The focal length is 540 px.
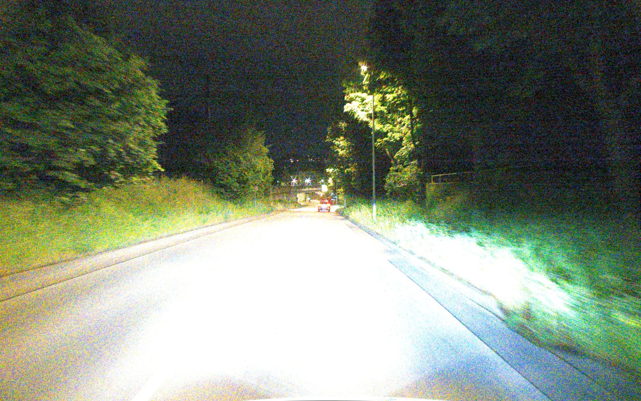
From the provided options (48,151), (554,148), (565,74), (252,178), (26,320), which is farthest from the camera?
(252,178)

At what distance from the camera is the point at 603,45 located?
8.61m

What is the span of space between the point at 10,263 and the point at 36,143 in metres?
4.22

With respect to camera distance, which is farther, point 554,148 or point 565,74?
point 554,148

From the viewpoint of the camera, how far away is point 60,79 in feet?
43.0

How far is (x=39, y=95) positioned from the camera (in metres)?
13.5

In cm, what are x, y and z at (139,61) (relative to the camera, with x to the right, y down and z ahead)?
(-544, -377, 1571)

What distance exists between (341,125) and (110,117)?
122ft

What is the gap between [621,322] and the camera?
4609mm

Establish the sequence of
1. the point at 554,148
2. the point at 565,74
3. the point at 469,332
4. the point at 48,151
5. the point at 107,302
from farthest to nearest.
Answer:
the point at 554,148
the point at 565,74
the point at 48,151
the point at 107,302
the point at 469,332

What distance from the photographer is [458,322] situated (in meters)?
6.76

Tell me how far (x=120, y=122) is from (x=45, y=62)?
233cm

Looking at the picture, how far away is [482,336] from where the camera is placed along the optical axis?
616 cm

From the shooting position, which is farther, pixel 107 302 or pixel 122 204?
pixel 122 204

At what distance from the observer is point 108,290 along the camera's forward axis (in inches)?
352

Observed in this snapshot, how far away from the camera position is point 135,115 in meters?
15.2

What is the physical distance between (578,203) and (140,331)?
8744 mm

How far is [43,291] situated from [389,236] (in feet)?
39.9

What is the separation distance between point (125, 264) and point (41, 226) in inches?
115

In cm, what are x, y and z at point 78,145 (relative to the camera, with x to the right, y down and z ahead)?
(-642, -127, 1401)

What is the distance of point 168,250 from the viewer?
627 inches

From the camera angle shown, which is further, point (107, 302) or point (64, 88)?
point (64, 88)

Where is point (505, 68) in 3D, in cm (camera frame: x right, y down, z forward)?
(495, -336, 1480)
